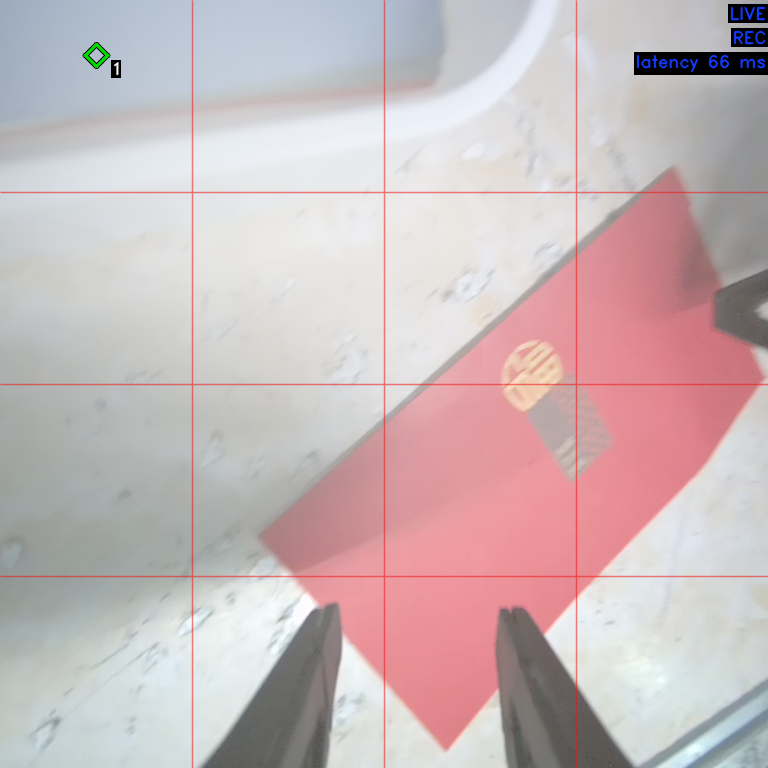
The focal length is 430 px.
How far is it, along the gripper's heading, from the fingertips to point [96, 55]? approximately 6.4cm
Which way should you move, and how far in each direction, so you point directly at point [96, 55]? left 8.0cm; up 10.8cm
